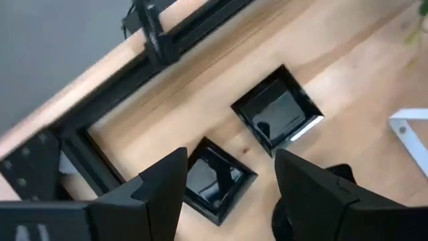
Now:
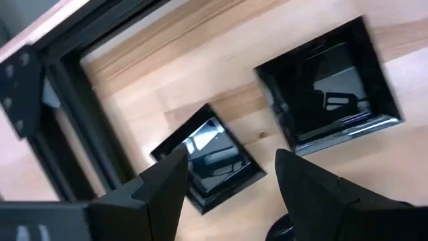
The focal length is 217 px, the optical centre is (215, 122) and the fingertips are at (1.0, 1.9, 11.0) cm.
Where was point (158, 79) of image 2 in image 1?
[158, 130]
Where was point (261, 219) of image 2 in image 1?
[263, 214]
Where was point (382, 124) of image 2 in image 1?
[315, 121]
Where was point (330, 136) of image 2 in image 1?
[289, 136]
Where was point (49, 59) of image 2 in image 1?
[65, 134]
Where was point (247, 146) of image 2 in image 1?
[239, 160]
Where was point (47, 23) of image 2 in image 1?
[62, 106]
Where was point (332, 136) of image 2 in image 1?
[290, 136]
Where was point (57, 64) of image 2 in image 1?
[73, 136]
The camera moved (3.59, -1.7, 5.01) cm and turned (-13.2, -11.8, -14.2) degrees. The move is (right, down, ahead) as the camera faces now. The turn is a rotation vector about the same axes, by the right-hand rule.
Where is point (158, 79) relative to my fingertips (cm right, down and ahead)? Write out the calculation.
In image 1: (158, 130)
Lens distortion: small
Corrected for the turn = (158, 130) rotated by (13.2, 11.8, 14.2) degrees = (209, 72)
Shift in x = 209 − 158 = 51 px
Pixels from centre = 209 − 215 = -6 px
Depth = (focal length × move right − pixels from centre × move ahead) / shift = (217 × 3.59 − (-6) × 5.01) / 51 = (779.03 − (-30.06)) / 51 = 809.09 / 51 = 15.9 cm
Right of the camera = (x − centre x) × depth / focal length = (158 − 215) × 15.9 / 217 = -4.2 cm
Down from the camera = (y − centre y) × depth / focal length = (79 − 122) × 15.9 / 217 = -3.2 cm
Offset = (right, down, depth) − fingertips = (-4.2, -3.2, 15.9) − (1.0, 1.9, 11.0) = (-5.2, -5.1, 4.9) cm
If I closed now, would that point be between the fingertips? no
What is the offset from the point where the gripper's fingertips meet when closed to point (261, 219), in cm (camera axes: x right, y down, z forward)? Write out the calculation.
In image 1: (263, 214)
Lens distortion: small
Corrected for the turn = (263, 214) rotated by (13.2, 11.8, 14.2) degrees = (289, 177)
Shift in y = 177 − 219 = -42 px
Pixels from centre = 177 − 122 = 55 px
Depth = (focal length × move down − pixels from centre × move ahead) / shift = (217 × (-1.7) − 55 × 5.01) / (-42) = (-368.9 − 275.55) / (-42) = -644.45 / (-42) = 15.3 cm
Right of the camera = (x − centre x) × depth / focal length = (261 − 215) × 15.3 / 217 = 3.2 cm
Down from the camera = (y − centre y) × depth / focal length = (219 − 122) × 15.3 / 217 = 6.8 cm
Offset = (right, down, depth) − fingertips = (3.2, 6.8, 15.3) − (1.0, 1.9, 11.0) = (2.2, 4.9, 4.3) cm
If I closed now, would that point be between the fingertips? no
